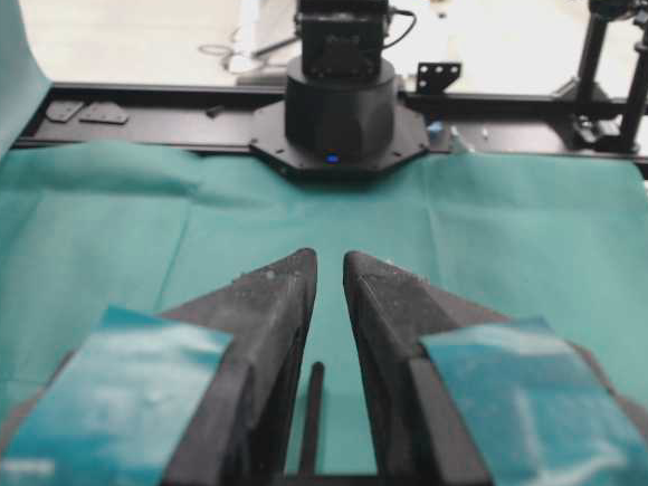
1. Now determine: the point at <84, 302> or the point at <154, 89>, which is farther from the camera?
the point at <154, 89>
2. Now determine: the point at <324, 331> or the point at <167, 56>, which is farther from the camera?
the point at <167, 56>
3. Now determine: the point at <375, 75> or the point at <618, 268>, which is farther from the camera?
the point at <375, 75>
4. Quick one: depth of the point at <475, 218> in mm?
693 mm
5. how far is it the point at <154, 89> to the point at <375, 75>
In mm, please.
340 mm
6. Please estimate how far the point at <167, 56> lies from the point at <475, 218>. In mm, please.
1462 mm
